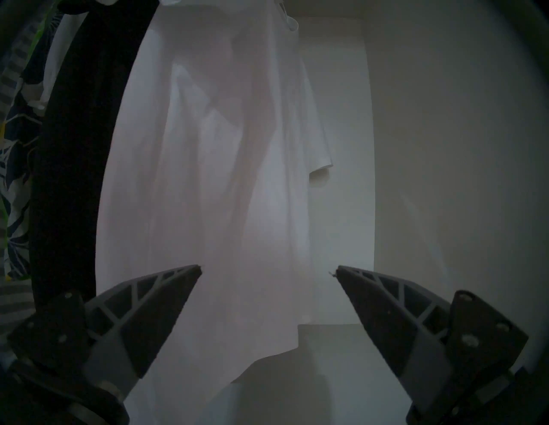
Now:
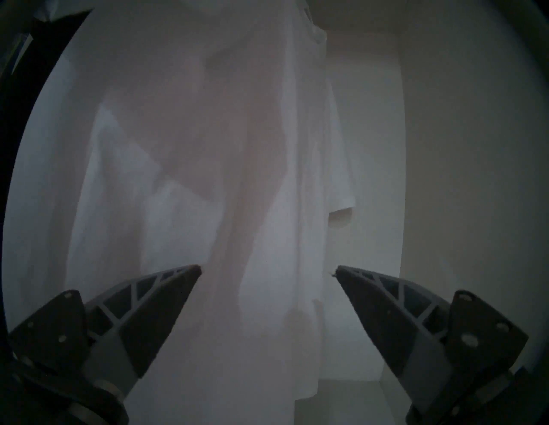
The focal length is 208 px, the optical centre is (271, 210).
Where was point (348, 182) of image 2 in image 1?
[324, 146]
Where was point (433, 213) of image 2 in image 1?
[394, 164]
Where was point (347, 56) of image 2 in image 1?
[318, 38]
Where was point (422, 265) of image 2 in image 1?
[389, 209]
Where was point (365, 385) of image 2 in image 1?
[353, 326]
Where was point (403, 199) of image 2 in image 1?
[371, 159]
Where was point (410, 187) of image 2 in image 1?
[376, 148]
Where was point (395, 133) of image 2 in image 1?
[361, 103]
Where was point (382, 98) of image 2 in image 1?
[349, 73]
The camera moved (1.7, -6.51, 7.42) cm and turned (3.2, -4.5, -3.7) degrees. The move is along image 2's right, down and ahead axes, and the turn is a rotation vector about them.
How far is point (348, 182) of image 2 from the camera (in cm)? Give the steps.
Same point in image 1: (324, 146)
Lens distortion: small
Without the rotation = (324, 146) rotated by (-3.2, 4.5, 3.7) degrees = (345, 161)
Shift in y = 161 - 182 = -21 px
Pixels from centre = 161 - 210 = -49 px
Depth = (focal length * move down - pixels from centre * move ahead) / shift = (208 * (-6.51) - (-49) * 7.42) / (-21) = (-1354.08 - (-363.58)) / (-21) = -990.5 / (-21) = 47.2 cm
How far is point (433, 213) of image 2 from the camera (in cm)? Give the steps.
Same point in image 1: (394, 164)
Lens distortion: too large to triangulate
Estimated depth: about 34.8 cm
